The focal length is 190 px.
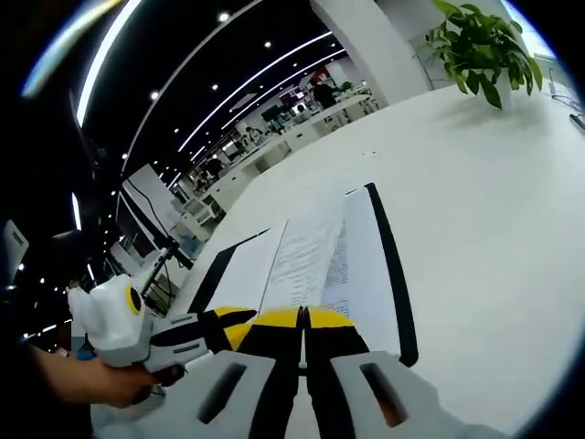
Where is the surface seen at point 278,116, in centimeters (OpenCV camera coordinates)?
(-62.3, -310.3, 491.8)

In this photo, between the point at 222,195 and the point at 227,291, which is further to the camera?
the point at 222,195

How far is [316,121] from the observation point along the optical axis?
7.125 ft

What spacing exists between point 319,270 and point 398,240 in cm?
11.1

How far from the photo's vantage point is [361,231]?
26.5 centimetres

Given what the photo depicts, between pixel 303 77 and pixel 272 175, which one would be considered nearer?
pixel 272 175

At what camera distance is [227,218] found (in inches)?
33.50

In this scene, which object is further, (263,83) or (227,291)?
(263,83)

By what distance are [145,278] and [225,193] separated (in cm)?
244.7

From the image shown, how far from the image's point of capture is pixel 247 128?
5.377 meters

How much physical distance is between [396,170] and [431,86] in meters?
3.365

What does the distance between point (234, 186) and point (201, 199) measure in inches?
35.08

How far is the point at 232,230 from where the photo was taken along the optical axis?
0.651 meters

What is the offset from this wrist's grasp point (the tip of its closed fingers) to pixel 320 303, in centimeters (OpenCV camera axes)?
(2.0, 2.9, 8.6)

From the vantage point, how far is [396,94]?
189.7 cm

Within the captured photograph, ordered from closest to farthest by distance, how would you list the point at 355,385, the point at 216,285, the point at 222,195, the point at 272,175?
the point at 355,385
the point at 216,285
the point at 272,175
the point at 222,195

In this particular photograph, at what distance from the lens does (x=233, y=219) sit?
2.455 feet

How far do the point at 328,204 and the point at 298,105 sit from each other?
4.548 m

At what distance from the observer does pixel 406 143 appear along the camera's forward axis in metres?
0.400

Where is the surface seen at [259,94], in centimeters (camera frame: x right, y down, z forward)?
(-132.4, -420.9, 514.1)

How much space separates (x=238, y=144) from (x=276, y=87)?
7.545 ft

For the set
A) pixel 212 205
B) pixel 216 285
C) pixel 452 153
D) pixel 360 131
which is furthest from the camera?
pixel 212 205

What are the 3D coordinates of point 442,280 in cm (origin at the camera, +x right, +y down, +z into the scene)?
(14.2, 5.5, 14.8)

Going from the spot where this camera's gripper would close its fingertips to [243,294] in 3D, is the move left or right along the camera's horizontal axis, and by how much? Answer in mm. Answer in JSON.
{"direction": "left", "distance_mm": 105}

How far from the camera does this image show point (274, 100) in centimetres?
530.1

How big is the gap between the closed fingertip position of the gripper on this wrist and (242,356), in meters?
0.075

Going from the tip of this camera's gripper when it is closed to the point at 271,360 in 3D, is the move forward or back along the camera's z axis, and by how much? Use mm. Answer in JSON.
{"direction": "back", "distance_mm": 69}
